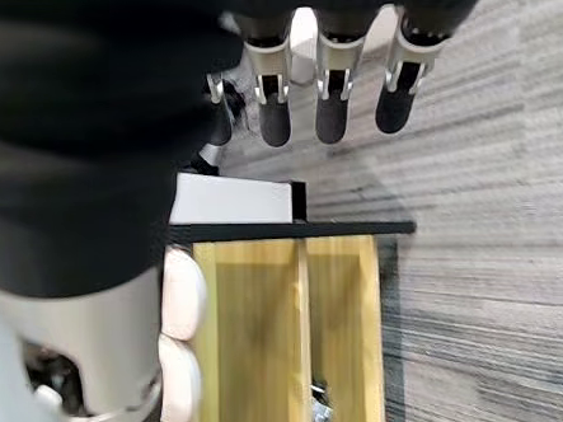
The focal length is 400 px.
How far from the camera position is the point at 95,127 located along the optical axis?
0.156ft

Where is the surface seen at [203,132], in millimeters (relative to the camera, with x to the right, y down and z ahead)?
(-12, -12, 63)

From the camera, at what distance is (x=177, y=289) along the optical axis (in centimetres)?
39.6

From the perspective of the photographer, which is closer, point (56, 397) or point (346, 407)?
point (56, 397)

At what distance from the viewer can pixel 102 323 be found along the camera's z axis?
5.9 centimetres

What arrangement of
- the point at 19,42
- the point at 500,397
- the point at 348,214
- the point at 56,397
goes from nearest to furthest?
1. the point at 19,42
2. the point at 56,397
3. the point at 500,397
4. the point at 348,214

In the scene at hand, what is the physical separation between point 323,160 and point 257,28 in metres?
0.79

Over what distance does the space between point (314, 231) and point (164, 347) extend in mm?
250

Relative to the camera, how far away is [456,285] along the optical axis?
2.243ft

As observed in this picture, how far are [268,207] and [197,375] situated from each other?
0.52m

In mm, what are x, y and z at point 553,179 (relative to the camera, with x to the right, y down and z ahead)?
(383, -44, 595)

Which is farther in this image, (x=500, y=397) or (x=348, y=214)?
(x=348, y=214)

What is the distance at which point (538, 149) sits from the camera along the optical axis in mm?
608

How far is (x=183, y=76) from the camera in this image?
2.14 inches

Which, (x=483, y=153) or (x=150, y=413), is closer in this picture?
(x=150, y=413)

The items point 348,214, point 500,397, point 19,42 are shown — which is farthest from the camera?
point 348,214

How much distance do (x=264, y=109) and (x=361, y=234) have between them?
1.593 ft

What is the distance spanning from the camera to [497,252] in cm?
64.4

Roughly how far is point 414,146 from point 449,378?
0.40m

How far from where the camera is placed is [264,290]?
1.955 ft

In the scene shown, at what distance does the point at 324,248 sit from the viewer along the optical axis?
0.72 m

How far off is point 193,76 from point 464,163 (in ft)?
2.29

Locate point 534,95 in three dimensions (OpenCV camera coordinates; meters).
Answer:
(0.366, -0.167, 0.612)
